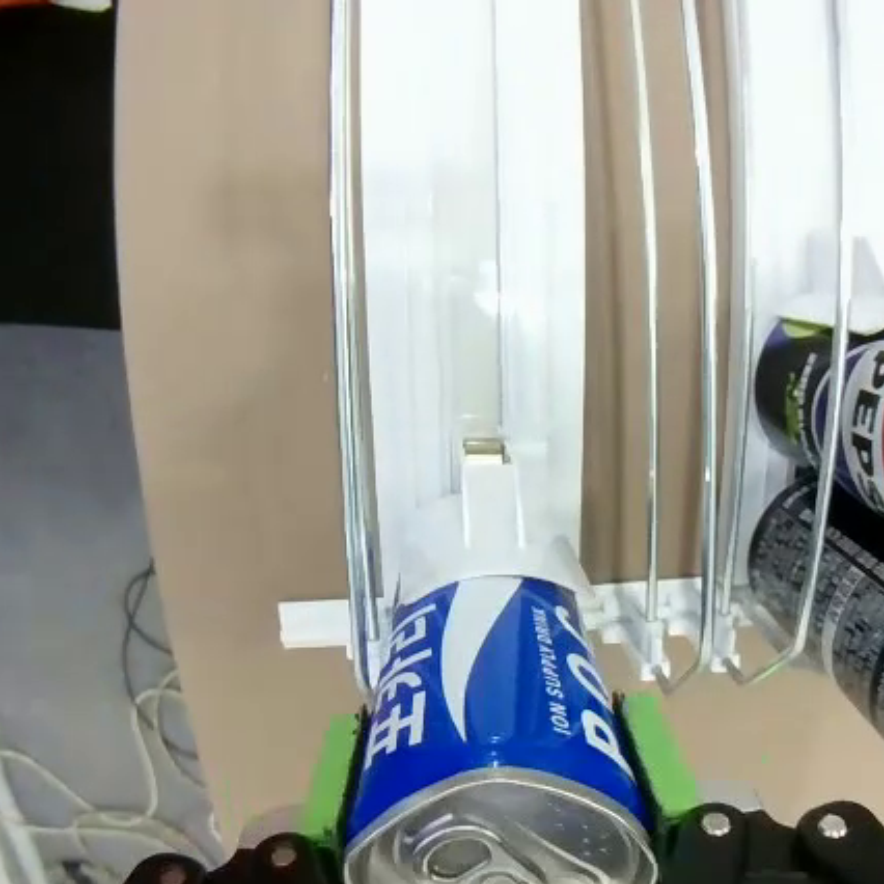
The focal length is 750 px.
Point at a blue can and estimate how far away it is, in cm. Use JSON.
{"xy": [496, 860], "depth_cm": 11.5}
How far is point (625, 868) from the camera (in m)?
0.115
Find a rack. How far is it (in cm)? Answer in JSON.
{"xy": [459, 281], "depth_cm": 21.4}
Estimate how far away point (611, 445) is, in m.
0.236
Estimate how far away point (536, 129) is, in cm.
19.9
